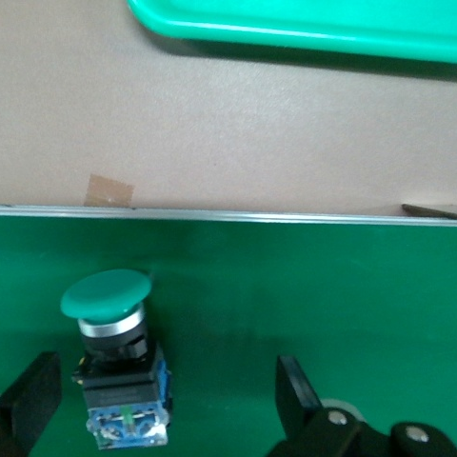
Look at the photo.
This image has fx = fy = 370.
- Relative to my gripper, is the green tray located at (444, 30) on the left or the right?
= right
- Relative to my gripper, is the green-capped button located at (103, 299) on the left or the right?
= left
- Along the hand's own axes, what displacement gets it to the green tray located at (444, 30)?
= 157 millimeters to the right, 170 millimeters up and 69 millimeters forward
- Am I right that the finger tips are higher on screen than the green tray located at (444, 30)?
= no
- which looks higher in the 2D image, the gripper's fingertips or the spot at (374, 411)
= the gripper's fingertips
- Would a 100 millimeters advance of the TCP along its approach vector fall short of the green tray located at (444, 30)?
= no
